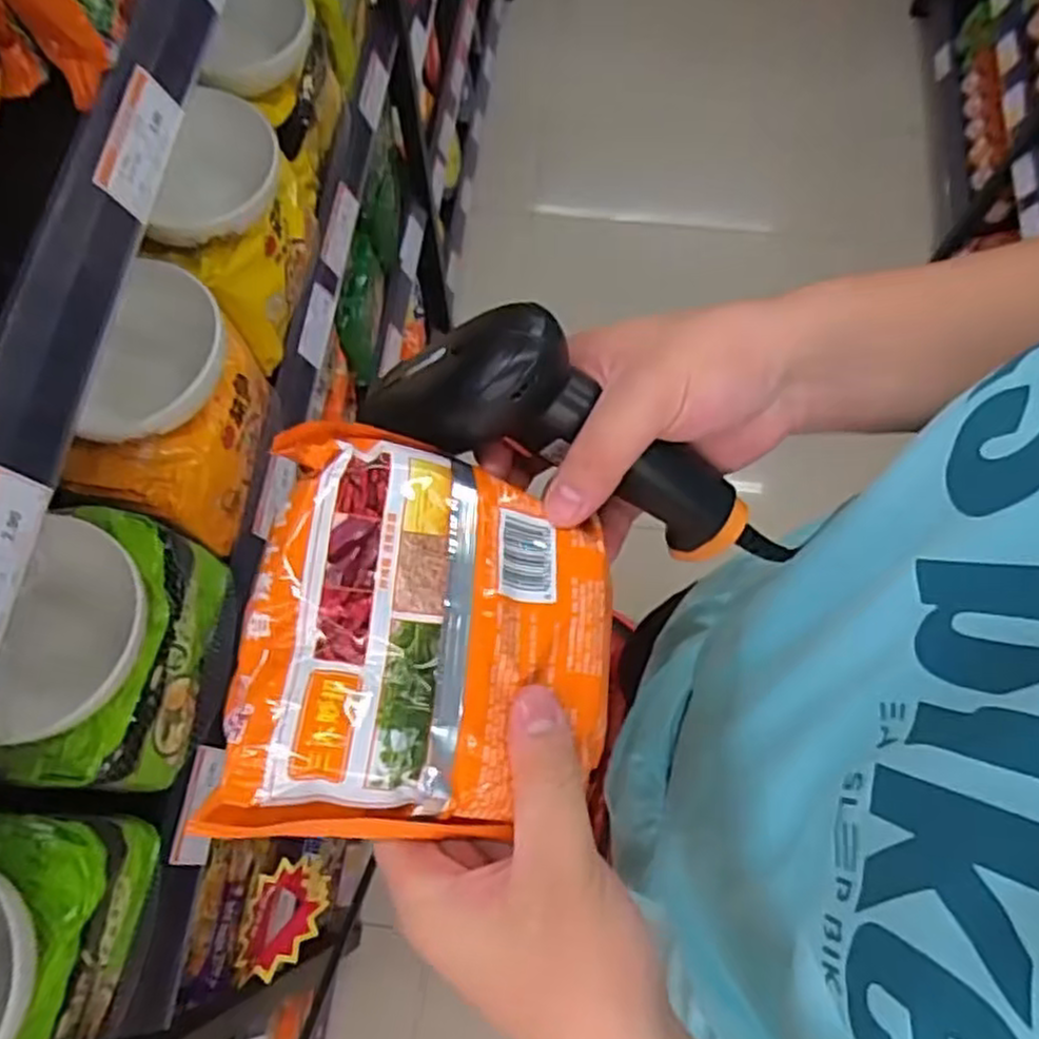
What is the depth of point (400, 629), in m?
0.27
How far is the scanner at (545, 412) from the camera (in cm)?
34.4
